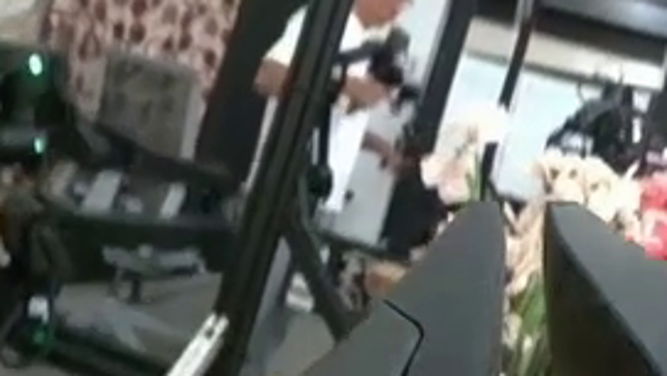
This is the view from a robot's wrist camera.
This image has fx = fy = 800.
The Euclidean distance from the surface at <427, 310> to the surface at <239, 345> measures 29.9 in.
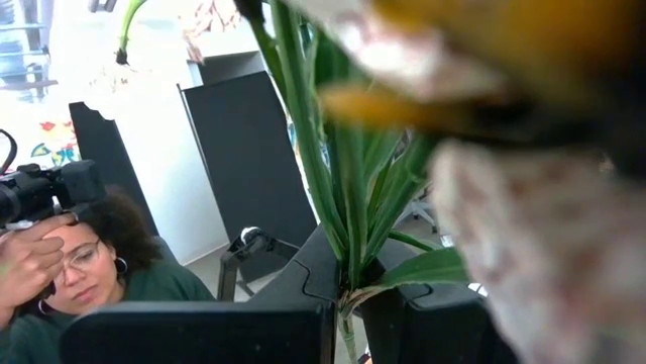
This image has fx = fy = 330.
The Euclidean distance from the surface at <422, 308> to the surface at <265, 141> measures 103.6 in.
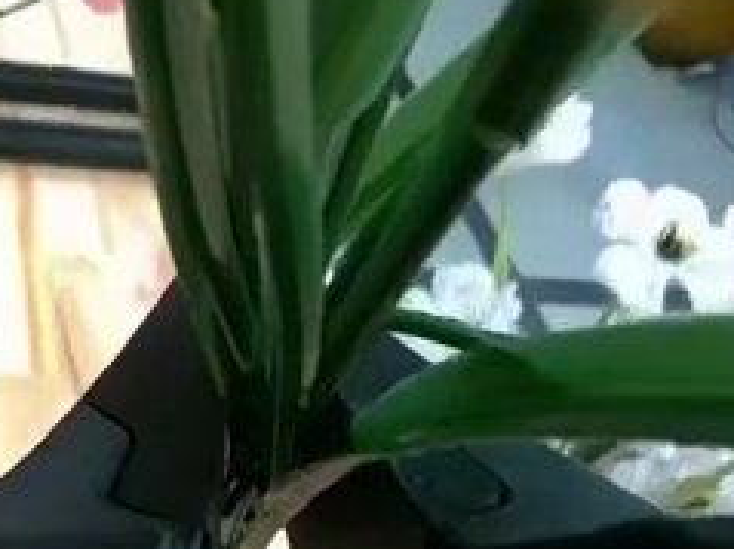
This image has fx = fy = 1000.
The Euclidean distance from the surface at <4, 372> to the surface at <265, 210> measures 17.5 in.
